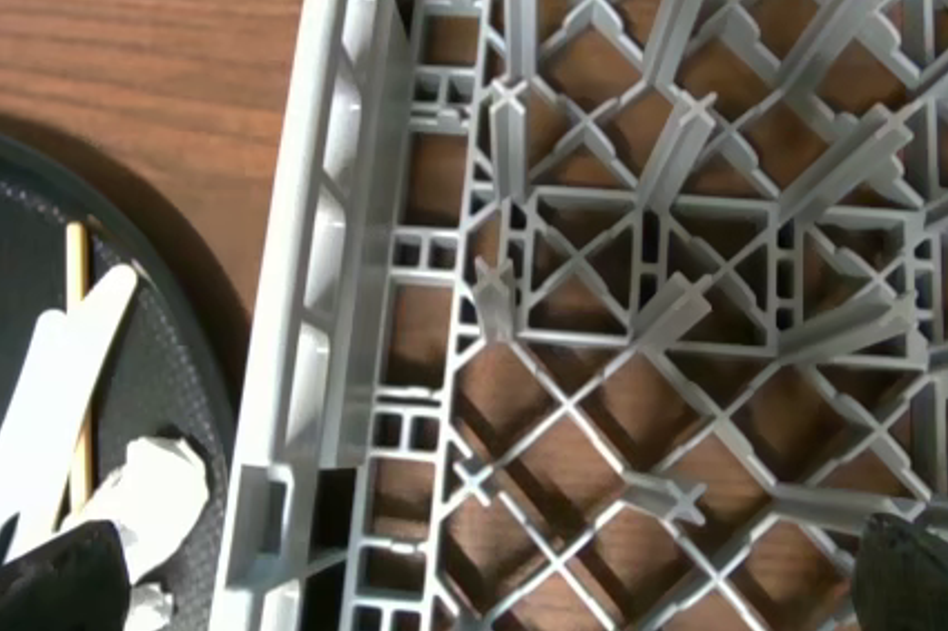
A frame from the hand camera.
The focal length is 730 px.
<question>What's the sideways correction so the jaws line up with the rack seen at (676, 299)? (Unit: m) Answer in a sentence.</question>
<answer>The left-right offset of the rack seen at (676, 299) with respect to the end effector is 0.051 m to the right.</answer>
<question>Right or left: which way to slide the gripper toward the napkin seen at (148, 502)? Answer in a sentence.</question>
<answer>Relative to the gripper, the napkin seen at (148, 502) is on the left.</answer>
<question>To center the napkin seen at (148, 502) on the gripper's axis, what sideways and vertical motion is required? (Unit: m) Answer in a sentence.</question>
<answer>It's 0.124 m to the left and 0.099 m down in the gripper's frame.</answer>
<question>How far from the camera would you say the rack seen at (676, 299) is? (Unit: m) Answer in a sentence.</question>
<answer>In camera coordinates, the rack seen at (676, 299) has a depth of 0.198 m.</answer>
